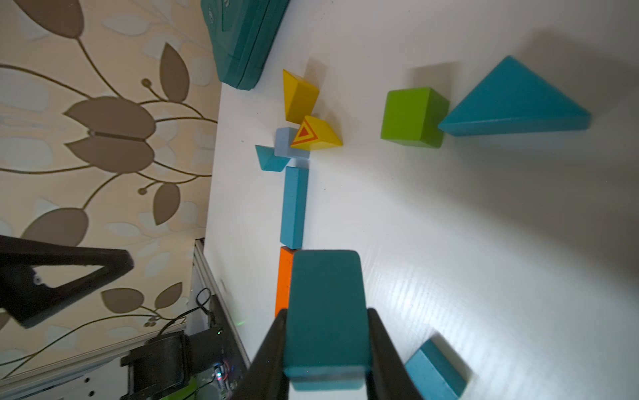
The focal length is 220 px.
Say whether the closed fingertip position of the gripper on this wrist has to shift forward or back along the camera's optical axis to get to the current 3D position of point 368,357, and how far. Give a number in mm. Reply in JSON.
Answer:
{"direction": "back", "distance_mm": 24}

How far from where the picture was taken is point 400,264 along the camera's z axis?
16.7 cm

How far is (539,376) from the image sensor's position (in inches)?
4.44

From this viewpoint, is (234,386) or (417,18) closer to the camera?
(417,18)

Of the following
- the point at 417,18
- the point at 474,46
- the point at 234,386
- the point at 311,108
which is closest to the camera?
the point at 474,46

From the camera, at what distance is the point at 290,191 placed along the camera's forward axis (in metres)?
0.252

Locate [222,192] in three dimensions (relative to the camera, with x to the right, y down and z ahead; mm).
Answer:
(-198, -7, 437)

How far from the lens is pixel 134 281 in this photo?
22.64 inches

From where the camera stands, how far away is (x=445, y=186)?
0.145 metres

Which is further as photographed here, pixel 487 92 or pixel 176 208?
pixel 176 208

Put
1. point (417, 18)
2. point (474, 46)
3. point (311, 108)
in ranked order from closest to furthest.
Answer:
point (474, 46), point (417, 18), point (311, 108)

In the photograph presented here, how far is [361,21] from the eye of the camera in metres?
0.195

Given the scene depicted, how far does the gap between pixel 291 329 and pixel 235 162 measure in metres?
0.363

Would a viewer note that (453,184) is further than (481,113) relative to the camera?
Yes

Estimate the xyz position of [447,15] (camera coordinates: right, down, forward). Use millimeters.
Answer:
(80, -109, 145)

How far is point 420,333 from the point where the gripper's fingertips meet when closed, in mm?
99

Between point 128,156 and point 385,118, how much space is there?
0.560m

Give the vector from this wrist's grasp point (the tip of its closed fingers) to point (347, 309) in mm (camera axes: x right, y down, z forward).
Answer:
(8, -13, -15)

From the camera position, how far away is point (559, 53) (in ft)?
0.357

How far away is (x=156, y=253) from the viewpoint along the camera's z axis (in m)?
0.582

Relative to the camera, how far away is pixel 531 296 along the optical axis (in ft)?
0.379

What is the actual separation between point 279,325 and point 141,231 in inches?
24.64

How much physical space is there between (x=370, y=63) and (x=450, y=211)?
12.8cm

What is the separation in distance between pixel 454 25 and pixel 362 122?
0.082 metres

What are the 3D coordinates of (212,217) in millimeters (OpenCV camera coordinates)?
(-235, 41, 474)

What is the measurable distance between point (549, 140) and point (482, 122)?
3.3 centimetres

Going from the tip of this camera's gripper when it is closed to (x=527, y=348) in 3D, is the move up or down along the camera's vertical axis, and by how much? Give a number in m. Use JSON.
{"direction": "down", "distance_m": 0.023}
